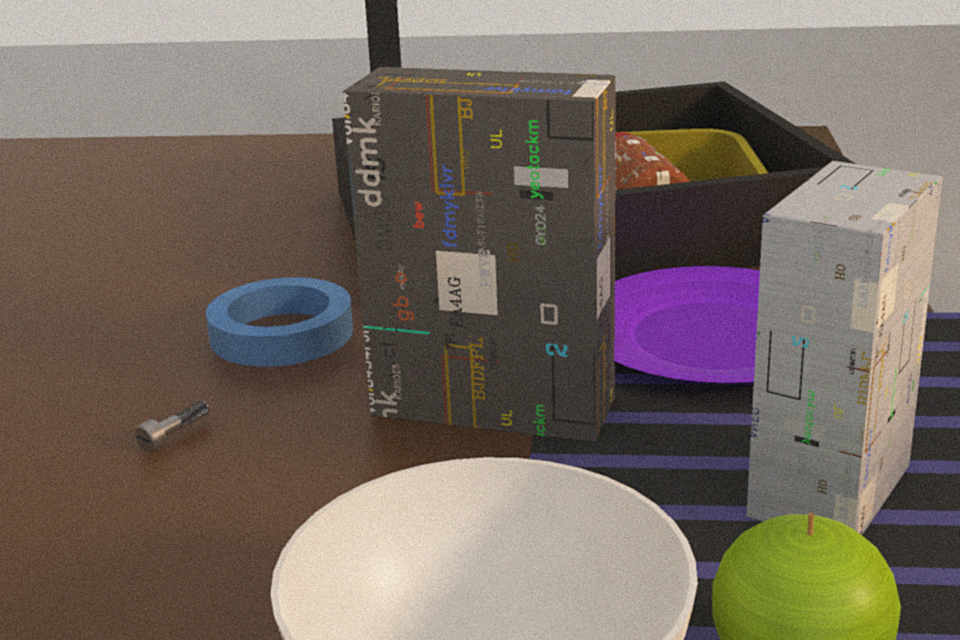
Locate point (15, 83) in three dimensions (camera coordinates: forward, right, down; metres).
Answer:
(4.693, -1.711, -0.871)

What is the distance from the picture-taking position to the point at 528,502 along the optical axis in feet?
2.10

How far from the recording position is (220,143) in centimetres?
143.1

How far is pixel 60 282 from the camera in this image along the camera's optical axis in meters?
1.07

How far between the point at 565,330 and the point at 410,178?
130 millimetres

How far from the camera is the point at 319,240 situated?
1140mm

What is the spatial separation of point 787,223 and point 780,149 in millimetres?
541

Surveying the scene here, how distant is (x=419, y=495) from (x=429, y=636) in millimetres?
69

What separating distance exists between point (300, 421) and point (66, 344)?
23.5 cm

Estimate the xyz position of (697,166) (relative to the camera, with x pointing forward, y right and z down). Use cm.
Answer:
(121.4, 20.7, -14.6)

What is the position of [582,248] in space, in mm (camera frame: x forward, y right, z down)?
(744, 60, -42)

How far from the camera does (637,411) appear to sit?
83.0 centimetres

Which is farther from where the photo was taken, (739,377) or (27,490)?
(739,377)

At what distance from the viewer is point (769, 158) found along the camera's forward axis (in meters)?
1.18

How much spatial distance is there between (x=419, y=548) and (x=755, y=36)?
456.2cm

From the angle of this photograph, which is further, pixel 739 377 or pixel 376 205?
pixel 739 377

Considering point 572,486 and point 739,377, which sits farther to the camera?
point 739,377

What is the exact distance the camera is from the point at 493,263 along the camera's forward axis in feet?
2.51

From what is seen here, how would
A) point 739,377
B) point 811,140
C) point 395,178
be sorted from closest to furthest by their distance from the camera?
point 395,178 → point 739,377 → point 811,140

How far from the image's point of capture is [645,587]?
594mm

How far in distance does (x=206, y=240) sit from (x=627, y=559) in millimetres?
656

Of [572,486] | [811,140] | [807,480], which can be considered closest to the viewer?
[572,486]

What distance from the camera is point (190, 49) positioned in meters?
5.10
